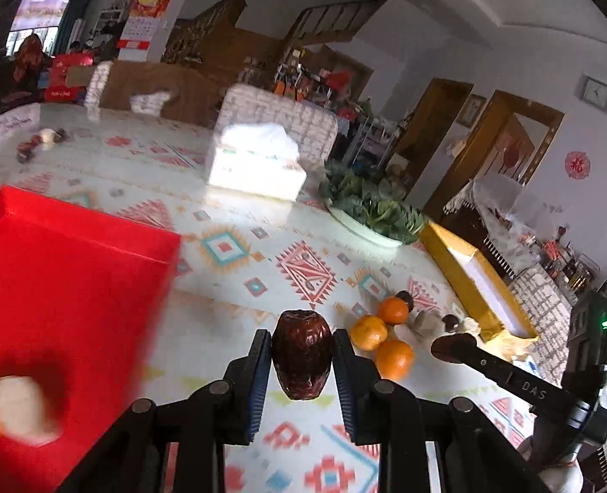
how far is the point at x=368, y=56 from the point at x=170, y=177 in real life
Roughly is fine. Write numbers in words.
one hundred ninety-two inches
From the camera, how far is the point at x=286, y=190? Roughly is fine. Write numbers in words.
fifteen inches
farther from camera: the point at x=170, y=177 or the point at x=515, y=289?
the point at x=515, y=289
